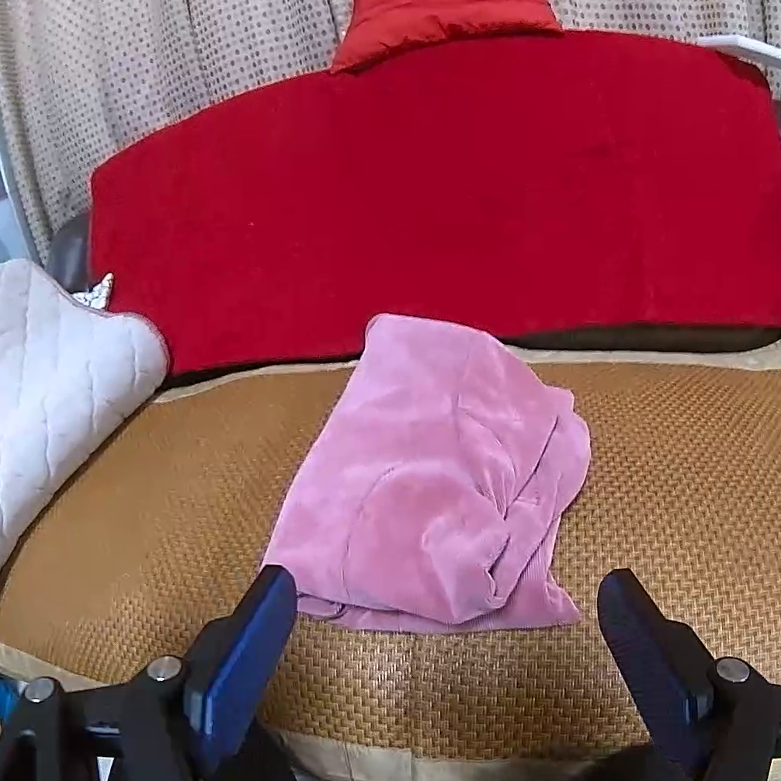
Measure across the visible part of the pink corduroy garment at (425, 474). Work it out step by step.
True size ≈ 23.9 cm
Edges: (300, 467), (582, 484)
Size in pixels = √((582 − 300)² + (484 − 467)²) = 283 px
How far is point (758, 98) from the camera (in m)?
0.570
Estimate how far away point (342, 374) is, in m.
0.707
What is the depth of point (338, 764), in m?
0.327
